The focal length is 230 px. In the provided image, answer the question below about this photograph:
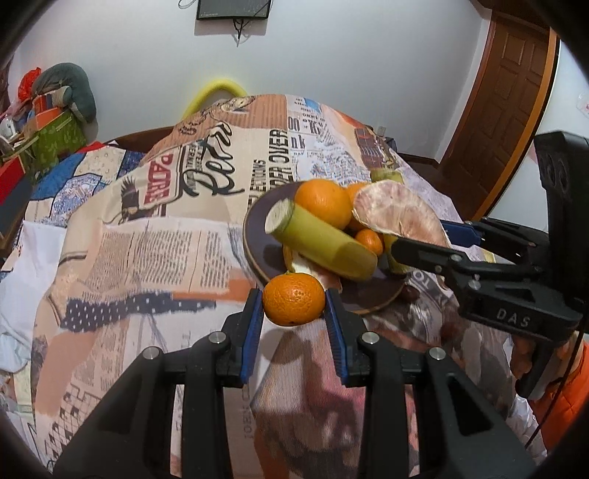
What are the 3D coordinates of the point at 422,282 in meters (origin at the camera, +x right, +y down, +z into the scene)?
(0.150, 0.053, 0.235)

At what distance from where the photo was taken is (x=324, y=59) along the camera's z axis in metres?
1.116

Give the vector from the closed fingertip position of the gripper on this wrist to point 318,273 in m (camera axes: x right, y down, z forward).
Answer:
(0.022, -0.002, 0.079)

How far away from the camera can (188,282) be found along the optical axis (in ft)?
0.616

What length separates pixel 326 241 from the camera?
19.3 centimetres

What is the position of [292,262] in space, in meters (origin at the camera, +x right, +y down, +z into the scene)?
(-0.002, 0.022, 0.206)

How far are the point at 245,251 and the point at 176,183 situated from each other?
0.167 metres

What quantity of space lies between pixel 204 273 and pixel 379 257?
18.4 centimetres

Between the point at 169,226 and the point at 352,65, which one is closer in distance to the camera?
the point at 169,226

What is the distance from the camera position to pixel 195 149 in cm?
35.9

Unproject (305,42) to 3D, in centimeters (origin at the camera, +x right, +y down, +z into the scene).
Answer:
(6.1, -119.2, 100.4)

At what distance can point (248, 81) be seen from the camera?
113.2cm

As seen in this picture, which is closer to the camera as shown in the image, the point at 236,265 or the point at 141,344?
the point at 141,344

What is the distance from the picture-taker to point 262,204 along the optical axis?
26.2 cm

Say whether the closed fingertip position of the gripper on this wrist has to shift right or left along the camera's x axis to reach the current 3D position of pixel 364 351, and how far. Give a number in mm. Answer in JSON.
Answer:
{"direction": "right", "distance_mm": 25}

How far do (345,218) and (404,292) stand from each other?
0.101 m

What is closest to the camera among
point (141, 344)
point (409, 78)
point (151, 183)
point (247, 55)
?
point (141, 344)

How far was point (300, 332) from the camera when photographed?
0.598ft

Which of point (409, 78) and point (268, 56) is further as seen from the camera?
point (409, 78)

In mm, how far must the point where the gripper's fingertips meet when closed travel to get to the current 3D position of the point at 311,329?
73

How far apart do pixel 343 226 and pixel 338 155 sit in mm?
264

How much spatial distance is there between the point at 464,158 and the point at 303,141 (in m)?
2.043

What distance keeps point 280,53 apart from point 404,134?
129.4 centimetres

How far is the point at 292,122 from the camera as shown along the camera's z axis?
20.38 inches

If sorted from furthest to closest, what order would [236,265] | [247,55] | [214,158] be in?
[247,55], [214,158], [236,265]

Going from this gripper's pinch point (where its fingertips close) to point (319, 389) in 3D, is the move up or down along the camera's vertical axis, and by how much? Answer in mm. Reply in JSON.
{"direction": "down", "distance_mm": 82}

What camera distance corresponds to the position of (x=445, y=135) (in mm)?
1783
